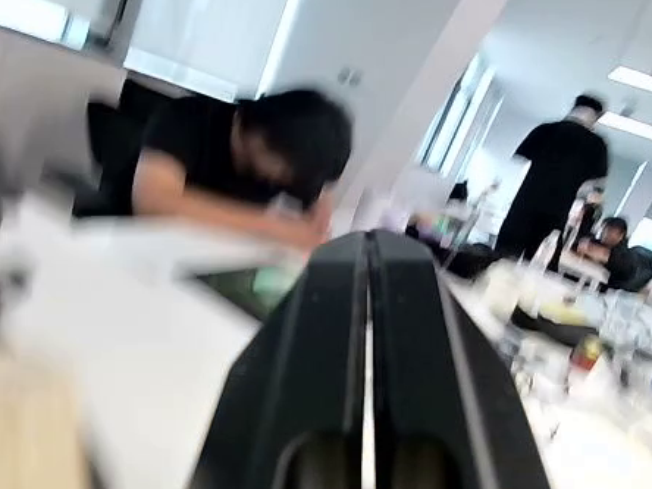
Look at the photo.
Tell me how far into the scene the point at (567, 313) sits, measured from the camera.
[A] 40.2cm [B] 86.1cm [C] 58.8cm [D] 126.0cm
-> D
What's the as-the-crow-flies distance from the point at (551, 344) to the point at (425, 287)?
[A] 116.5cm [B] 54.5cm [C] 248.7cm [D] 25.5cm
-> A
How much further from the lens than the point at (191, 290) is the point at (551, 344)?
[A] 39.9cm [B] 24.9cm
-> A
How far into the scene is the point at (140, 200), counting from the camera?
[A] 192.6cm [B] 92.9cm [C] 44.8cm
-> B
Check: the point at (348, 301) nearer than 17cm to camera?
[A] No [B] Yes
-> B
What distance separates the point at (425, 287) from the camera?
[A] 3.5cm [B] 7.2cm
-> B
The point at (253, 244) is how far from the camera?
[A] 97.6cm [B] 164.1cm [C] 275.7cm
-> A
